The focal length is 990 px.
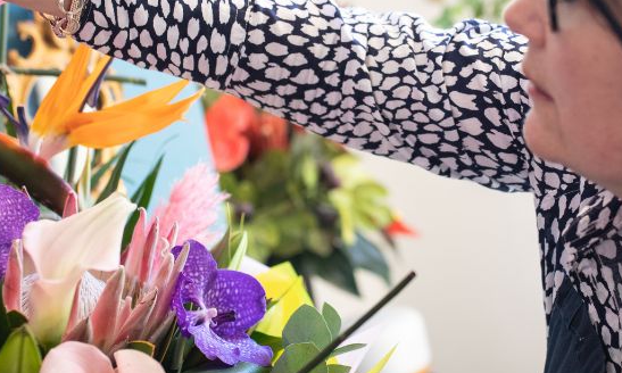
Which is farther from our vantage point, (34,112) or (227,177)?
(227,177)

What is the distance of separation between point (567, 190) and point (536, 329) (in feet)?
6.07

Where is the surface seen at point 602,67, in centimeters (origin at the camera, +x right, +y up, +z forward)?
(18, 7, 60)

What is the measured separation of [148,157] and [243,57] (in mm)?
288

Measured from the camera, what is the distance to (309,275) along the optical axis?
1705 millimetres

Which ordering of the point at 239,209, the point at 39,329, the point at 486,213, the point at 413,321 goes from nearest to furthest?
the point at 39,329
the point at 239,209
the point at 413,321
the point at 486,213

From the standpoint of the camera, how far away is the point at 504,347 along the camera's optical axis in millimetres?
2680

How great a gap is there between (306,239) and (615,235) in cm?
91

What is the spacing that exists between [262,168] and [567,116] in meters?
1.06

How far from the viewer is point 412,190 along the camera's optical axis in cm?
274

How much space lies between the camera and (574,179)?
2.77 ft

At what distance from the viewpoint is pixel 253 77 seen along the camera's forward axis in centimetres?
82

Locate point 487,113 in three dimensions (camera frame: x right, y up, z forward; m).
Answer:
(0.15, 0.06, 0.84)

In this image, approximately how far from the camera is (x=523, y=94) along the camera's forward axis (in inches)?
32.5

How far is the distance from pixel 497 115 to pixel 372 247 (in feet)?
3.23

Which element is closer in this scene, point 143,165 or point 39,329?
point 39,329

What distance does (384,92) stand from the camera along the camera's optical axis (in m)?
0.84

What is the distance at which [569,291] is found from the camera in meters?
0.82

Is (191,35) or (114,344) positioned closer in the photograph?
(114,344)

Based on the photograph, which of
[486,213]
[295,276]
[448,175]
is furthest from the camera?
[486,213]

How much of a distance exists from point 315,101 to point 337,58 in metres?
0.04

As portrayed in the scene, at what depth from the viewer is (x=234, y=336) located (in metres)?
0.56

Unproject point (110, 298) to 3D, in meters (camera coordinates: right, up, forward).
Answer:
(-0.10, -0.06, 0.52)
